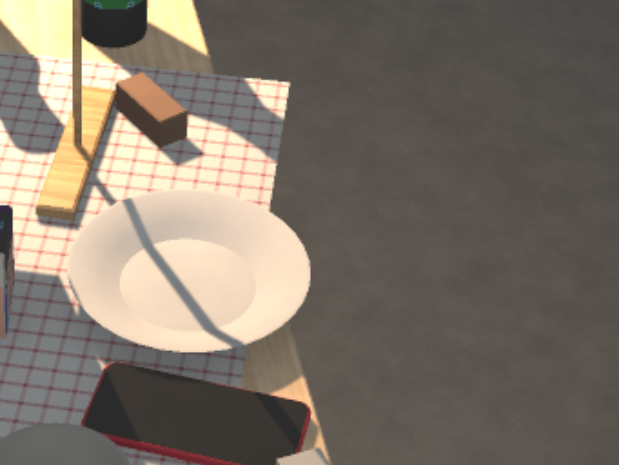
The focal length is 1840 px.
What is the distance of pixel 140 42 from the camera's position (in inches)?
62.45

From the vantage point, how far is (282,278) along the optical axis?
1350 millimetres

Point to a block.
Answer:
(151,109)

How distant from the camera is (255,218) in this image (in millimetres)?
1391

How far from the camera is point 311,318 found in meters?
2.52

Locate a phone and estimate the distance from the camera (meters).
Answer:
(196, 420), 1.241 meters

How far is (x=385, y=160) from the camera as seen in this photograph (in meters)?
2.79

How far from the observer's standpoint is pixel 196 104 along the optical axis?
152.3cm
